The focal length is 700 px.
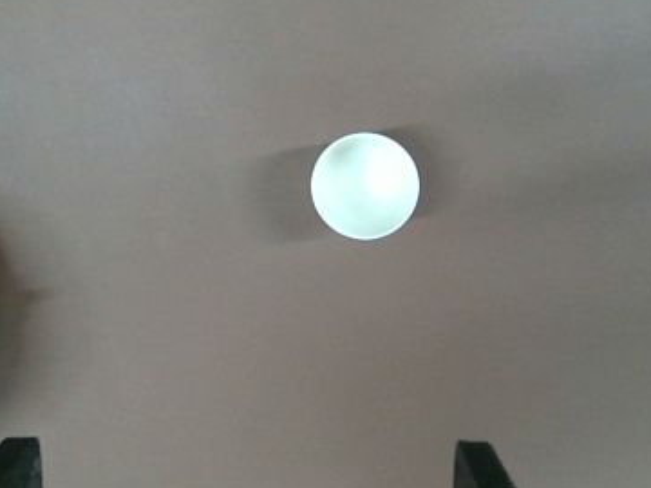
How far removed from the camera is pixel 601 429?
64.1 centimetres

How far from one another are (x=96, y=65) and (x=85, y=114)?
0.135 ft

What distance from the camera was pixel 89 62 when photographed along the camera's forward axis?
0.56 m

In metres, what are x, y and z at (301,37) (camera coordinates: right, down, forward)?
(-0.020, -0.168, 0.560)

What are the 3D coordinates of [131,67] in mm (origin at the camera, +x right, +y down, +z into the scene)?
(-159, -144, 560)

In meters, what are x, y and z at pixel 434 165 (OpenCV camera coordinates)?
(0.090, -0.066, 0.586)

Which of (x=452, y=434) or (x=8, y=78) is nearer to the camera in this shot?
(x=8, y=78)

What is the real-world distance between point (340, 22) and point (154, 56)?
154mm

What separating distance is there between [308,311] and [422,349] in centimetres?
10.5

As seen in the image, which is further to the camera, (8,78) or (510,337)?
(510,337)

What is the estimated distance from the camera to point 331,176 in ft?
1.70

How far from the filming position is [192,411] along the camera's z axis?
626mm

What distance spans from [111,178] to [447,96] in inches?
11.31

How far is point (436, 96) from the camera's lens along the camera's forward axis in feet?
1.88

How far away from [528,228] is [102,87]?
37.5 cm

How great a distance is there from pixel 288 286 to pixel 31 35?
0.975ft

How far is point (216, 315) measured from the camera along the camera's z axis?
60.8 centimetres

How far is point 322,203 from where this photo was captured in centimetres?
50.7

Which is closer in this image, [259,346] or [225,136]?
[225,136]

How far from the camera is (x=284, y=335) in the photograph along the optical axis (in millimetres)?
613

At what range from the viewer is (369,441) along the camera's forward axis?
0.64 metres
